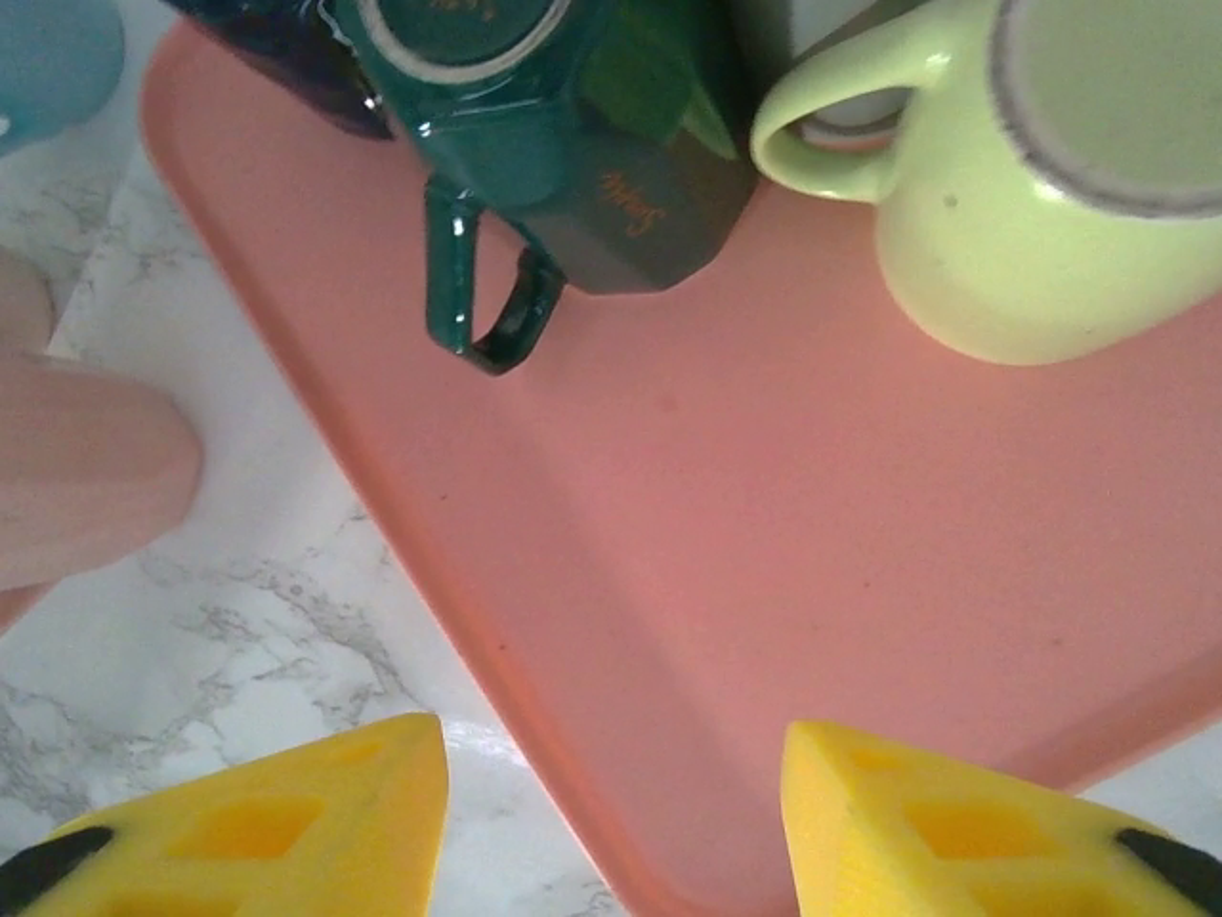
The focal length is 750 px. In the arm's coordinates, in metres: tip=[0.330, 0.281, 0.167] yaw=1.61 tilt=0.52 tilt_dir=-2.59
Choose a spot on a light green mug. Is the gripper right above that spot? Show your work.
Light green mug: at (1033, 230)
Where the gripper would land: (747, 587)
Gap right in the image ≈ 0.060 m
Gap up in the image ≈ 0.078 m
Image right, in the arm's axes = (cos(yaw), sin(yaw)) = (cos(1.61), sin(1.61)) = (-0.039, 0.999)
Image up, in the arm's axes = (-sin(yaw), cos(yaw)) = (-0.999, -0.039)
Move = gap right × image right + gap up × image up = 0.060 × (-0.039, 0.999) + 0.078 × (-0.999, -0.039) = (-0.080, 0.057) m
Target = tip + move = (0.330, 0.281) + (-0.080, 0.057) = (0.250, 0.338) m
Length of the move = √((-0.080)² + 0.057²) = 0.098 m
Lined up (within 0.02 m)? 0.098 ≥ 0.02, so no
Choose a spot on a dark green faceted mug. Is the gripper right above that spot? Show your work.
Dark green faceted mug: at (573, 132)
Where the gripper would land: (747, 587)
Gap right in the image ≈ -0.023 m
Gap up in the image ≈ 0.102 m
Image right, in the arm's axes = (cos(yaw), sin(yaw)) = (cos(1.61), sin(1.61)) = (-0.039, 0.999)
Image up, in the arm's axes = (-sin(yaw), cos(yaw)) = (-0.999, -0.039)
Move = gap right × image right + gap up × image up = -0.023 × (-0.039, 0.999) + 0.102 × (-0.999, -0.039) = (-0.101, -0.027) m
Target = tip + move = (0.330, 0.281) + (-0.101, -0.027) = (0.229, 0.254) m
Length of the move = √((-0.101)² + (-0.027)²) = 0.105 m
Lined up (within 0.02 m)? 0.105 ≥ 0.02, so no
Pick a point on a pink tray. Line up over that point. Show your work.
Pink tray: at (860, 533)
Where the gripper would land: (747, 587)
Gap right in the image ≈ 0.034 m
Gap up in the image ≈ 0.018 m
Image right, in the arm's axes = (cos(yaw), sin(yaw)) = (cos(1.61), sin(1.61)) = (-0.039, 0.999)
Image up, in the arm's axes = (-sin(yaw), cos(yaw)) = (-0.999, -0.039)
Move = gap right × image right + gap up × image up = 0.034 × (-0.039, 0.999) + 0.018 × (-0.999, -0.039) = (-0.019, 0.033) m
Target = tip + move = (0.330, 0.281) + (-0.019, 0.033) = (0.311, 0.314) m
Length of the move = √((-0.019)² + 0.033²) = 0.038 m
Lined up to begin with (within 0.02 m)? 0.038 ≥ 0.02, so no
